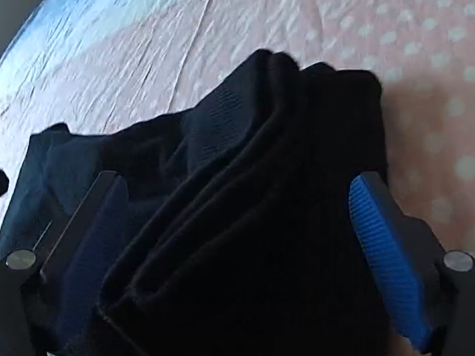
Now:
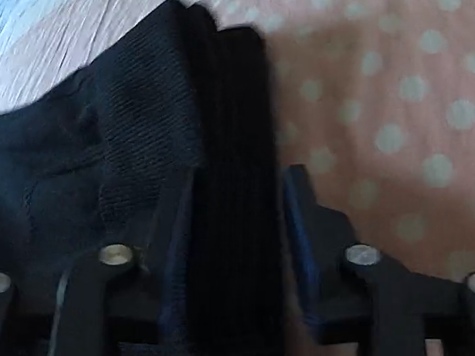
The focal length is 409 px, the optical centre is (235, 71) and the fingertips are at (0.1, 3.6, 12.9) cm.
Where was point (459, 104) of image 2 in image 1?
out of view
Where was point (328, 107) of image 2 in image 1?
[449, 160]
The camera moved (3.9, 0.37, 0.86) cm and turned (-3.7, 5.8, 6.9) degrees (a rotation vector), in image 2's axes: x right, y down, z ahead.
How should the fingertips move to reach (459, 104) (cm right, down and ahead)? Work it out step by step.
Same point in image 1: out of view, so can't triangulate
Depth ≈ 11.3 cm
Right of the camera ≈ 6.9 cm
Down from the camera ≈ 1.0 cm
From the fingertips = (right, down, depth) − fingertips = (6.9, 1.0, 11.3) − (0.1, 3.6, 12.9) = (6.8, -2.6, -1.6) cm
Between the fingers? no
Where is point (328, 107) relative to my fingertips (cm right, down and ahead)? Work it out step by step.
Same point in image 1: (449, 160)
Lens distortion: too large to triangulate
Depth ≈ 14.3 cm
Right of the camera = (x − centre x) × depth ÷ focal length = (328 − 235) × 14.3 ÷ 409 = 3.3 cm
Down from the camera = (y − centre y) × depth ÷ focal length = (107 − 71) × 14.3 ÷ 409 = 1.3 cm
From the fingertips = (right, down, depth) − fingertips = (3.3, 1.3, 14.3) − (0.1, 3.6, 12.9) = (3.2, -2.3, 1.4) cm
Between the fingers? no
